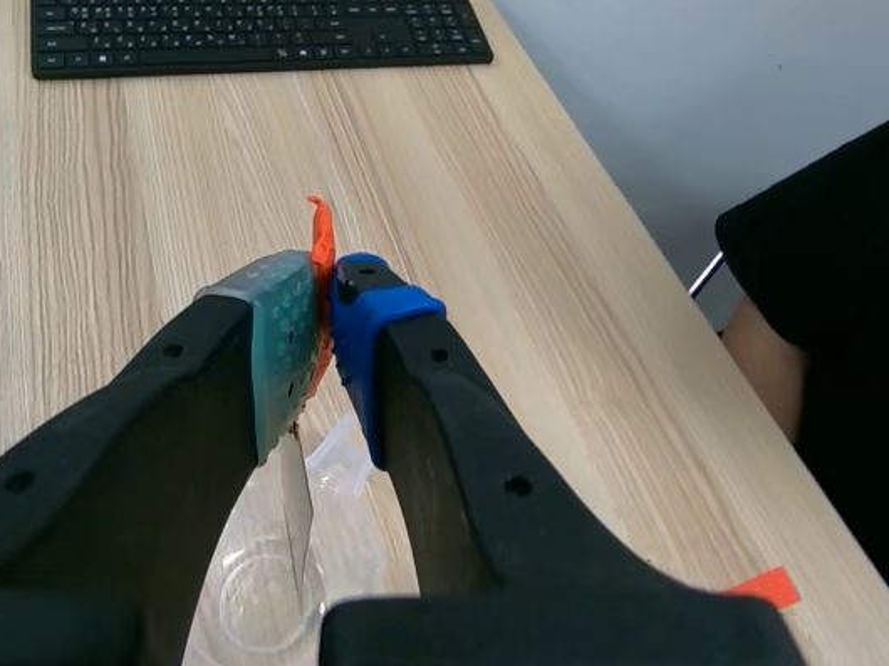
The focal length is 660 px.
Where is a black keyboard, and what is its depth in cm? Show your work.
Pixel: (94, 27)
Endpoints: (32, 30), (480, 30)
Apparent span = 480 - 32 = 448 px
Real span ≈ 40.9 cm
Depth = focal length · real span / apparent span = 660 · 40.9 / 448 = 60.3 cm
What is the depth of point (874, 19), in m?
0.621
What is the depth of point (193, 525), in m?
0.088
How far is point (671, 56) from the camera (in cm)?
72.3
